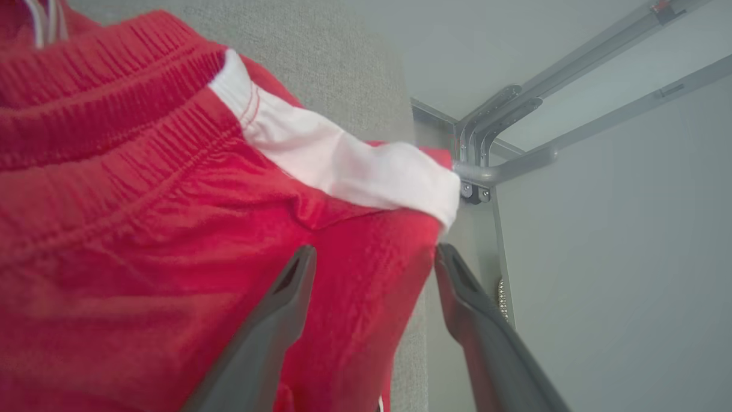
In camera coordinates, the surface at 378,135 has a depth of 25.1 centimetres.
The camera depth at the surface at 112,11 is 16.8 centimetres.
The photo places the surface at 497,389 at a depth of 5.8 centimetres.
Comparing the surface at 308,91 with the surface at 624,36, the object at greater depth is the surface at 624,36.
The surface at 292,47 lies at roughly 23.3 centimetres from the camera.
